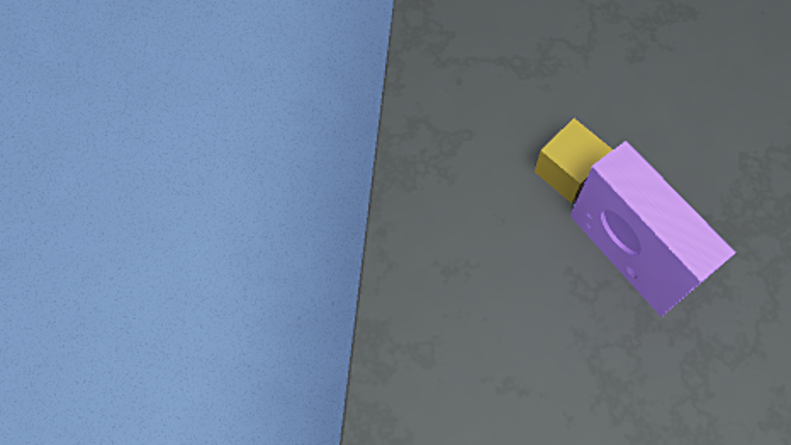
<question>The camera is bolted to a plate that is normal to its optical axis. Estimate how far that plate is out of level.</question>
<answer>21 degrees.</answer>
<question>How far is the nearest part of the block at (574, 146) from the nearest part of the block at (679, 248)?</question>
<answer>6 millimeters.</answer>
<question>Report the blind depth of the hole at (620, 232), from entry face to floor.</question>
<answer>3 millimeters.</answer>
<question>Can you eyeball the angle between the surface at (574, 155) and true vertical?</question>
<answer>90 degrees.</answer>
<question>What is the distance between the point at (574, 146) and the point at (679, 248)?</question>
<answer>113 millimeters.</answer>
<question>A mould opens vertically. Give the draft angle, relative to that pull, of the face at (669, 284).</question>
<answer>0 degrees.</answer>
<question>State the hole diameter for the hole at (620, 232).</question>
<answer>36 millimeters.</answer>
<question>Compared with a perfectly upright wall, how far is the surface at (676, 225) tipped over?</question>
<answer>90 degrees.</answer>
